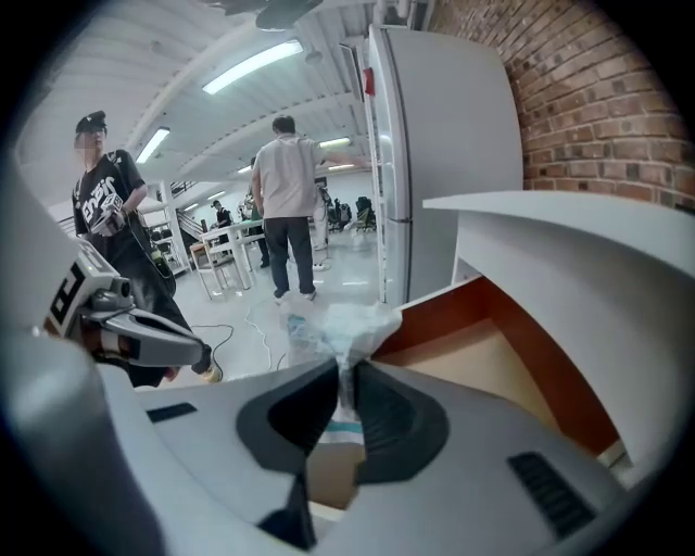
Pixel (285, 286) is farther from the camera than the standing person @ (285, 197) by 0.304 meters.
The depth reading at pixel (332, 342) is 0.099 meters.
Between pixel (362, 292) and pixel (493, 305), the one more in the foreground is pixel (493, 305).
